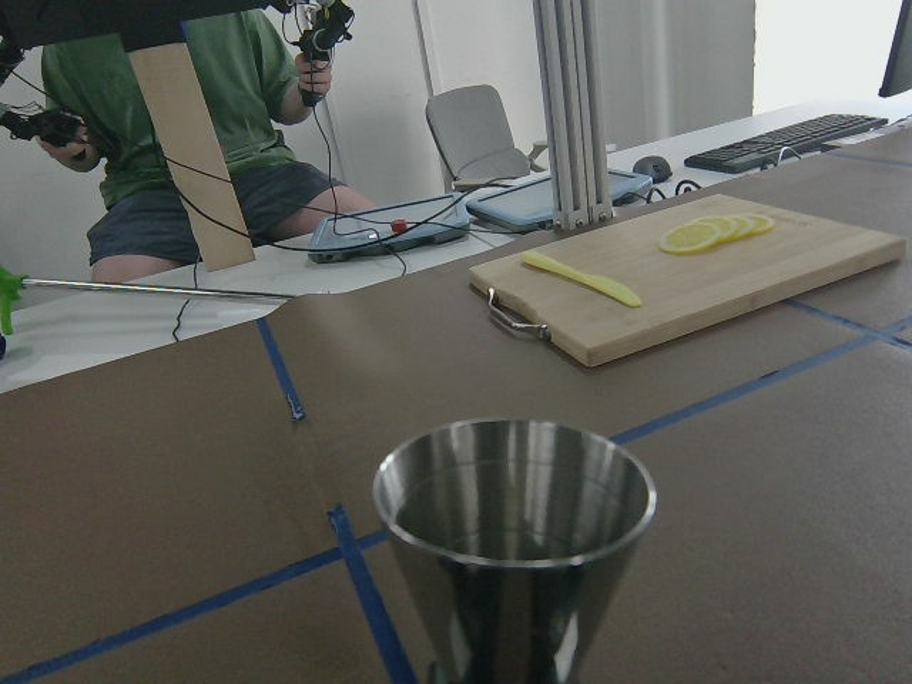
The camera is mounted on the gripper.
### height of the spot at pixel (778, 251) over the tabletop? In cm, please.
It's 1.6 cm up.

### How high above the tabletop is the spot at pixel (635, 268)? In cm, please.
It's 1.5 cm up.

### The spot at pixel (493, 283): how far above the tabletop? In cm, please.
It's 1.6 cm up.

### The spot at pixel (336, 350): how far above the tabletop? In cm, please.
Its height is 0.0 cm.

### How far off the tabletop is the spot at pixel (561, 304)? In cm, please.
Its height is 1.6 cm.

